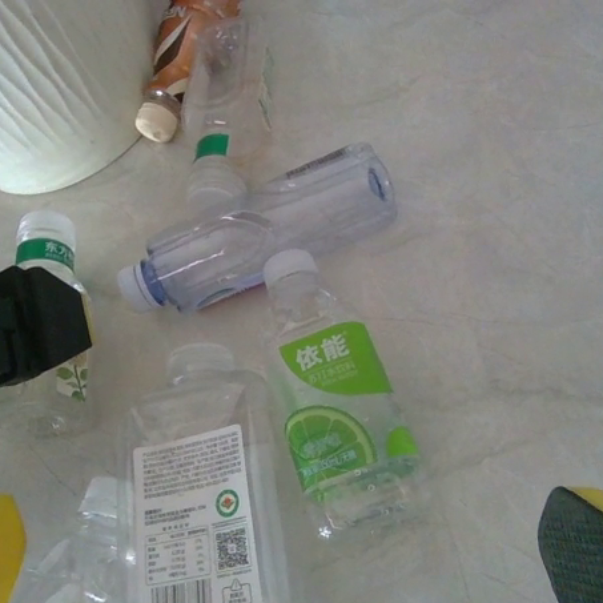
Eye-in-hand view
1. If this photo were flipped horizontally, which side of the white-labelled bottle seen at (49, 405) would the labelled bottle seen at (352, 445) appear on, left or right?
A: left B: right
A
2. Which direction, right or left, do you sweep the white-labelled bottle seen at (49, 405) to get it farther from the gripper, as the camera sees it?
A: right B: left
B
